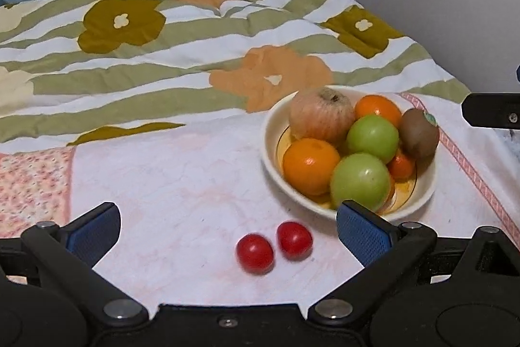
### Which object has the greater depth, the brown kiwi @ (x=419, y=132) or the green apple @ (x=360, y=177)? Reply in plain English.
Of the brown kiwi @ (x=419, y=132) and the green apple @ (x=360, y=177), the more remote from the camera is the brown kiwi.

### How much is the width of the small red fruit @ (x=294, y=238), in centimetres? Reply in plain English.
Measured across, the small red fruit @ (x=294, y=238) comes to 3.0 centimetres.

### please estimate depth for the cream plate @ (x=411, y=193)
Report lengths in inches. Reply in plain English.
The distance from the camera to the cream plate @ (x=411, y=193) is 13.1 inches.

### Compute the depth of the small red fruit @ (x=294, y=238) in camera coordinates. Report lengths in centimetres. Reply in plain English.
The estimated depth of the small red fruit @ (x=294, y=238) from the camera is 29.0 centimetres.

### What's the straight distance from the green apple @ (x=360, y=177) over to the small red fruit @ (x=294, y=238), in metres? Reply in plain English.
Going straight from the green apple @ (x=360, y=177) to the small red fruit @ (x=294, y=238) covers 0.076 metres.

